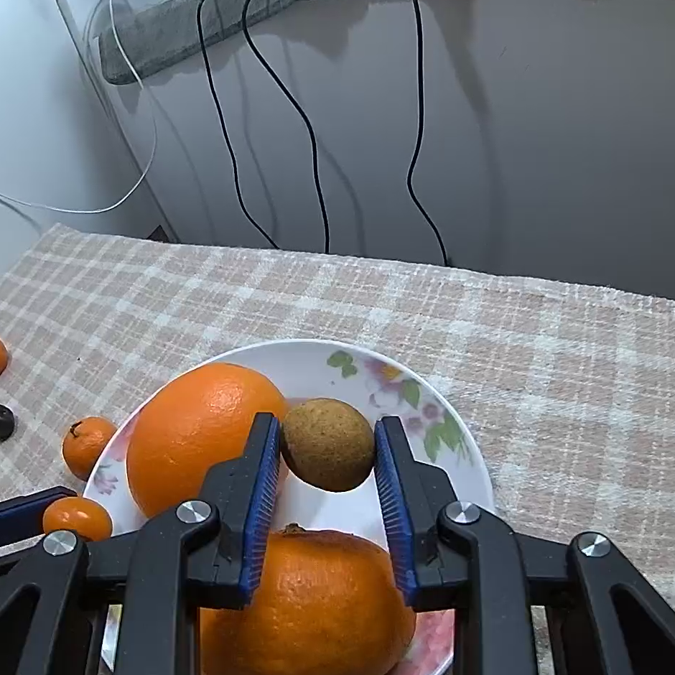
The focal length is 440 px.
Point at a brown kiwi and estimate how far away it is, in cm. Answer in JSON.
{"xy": [327, 441], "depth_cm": 11.0}
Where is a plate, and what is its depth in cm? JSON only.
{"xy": [380, 385], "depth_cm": 18.9}
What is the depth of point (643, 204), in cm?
32.3
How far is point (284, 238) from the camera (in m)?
0.58
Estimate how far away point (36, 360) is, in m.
0.31
